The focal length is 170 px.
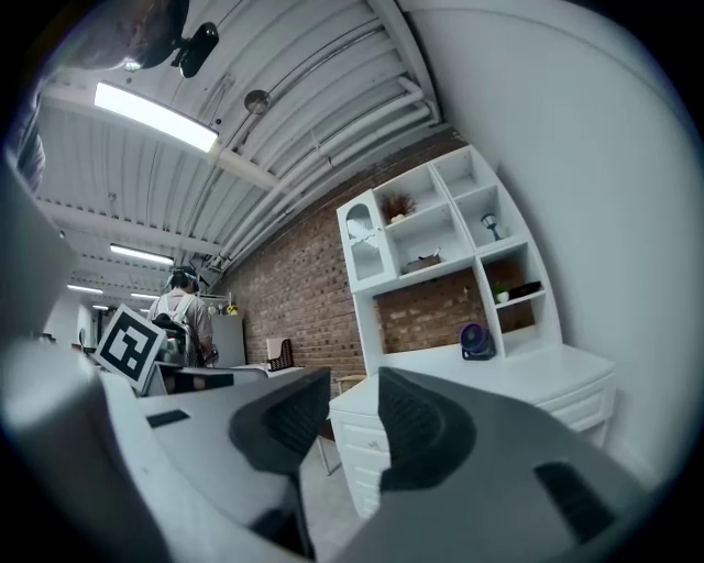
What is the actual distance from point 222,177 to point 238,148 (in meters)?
0.455

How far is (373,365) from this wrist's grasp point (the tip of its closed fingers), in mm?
949

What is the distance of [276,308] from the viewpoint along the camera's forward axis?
76.06 inches

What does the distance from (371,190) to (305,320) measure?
1311mm

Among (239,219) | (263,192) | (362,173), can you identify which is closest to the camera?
(362,173)

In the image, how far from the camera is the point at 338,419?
54.9 centimetres

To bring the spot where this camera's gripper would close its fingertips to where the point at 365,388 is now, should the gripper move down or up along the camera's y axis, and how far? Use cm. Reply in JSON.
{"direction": "down", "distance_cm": 45.7}

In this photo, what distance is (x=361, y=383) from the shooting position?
0.801 metres

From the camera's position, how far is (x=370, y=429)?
470 millimetres

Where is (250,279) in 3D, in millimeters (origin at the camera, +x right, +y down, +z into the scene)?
(-1653, -38, 2468)

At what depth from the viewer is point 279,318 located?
1.867 metres

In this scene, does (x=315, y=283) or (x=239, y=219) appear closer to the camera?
(x=315, y=283)

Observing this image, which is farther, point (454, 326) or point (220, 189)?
point (220, 189)

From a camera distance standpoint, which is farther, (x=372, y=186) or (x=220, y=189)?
(x=220, y=189)

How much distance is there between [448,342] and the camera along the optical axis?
93.0 cm

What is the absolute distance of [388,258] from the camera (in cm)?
89.2

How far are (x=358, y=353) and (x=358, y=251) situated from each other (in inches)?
31.39

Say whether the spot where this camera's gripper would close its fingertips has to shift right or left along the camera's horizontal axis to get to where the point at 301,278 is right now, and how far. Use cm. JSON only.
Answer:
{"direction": "left", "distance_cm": 52.5}

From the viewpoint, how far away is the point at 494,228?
26.92 inches

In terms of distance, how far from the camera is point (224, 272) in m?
3.236

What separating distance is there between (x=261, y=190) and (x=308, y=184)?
0.856 metres

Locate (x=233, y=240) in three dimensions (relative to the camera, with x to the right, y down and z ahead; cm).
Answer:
(-172.5, -61.5, 210.0)

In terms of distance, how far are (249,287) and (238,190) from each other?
4.823 feet

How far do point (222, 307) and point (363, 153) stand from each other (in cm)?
284.4

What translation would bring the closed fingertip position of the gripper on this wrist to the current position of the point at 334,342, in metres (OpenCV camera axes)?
(-0.137, 0.473, 1.286)

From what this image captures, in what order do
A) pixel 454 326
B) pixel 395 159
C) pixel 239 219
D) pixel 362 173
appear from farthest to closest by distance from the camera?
pixel 239 219
pixel 362 173
pixel 395 159
pixel 454 326

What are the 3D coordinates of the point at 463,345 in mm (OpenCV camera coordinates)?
(573, 326, 725)
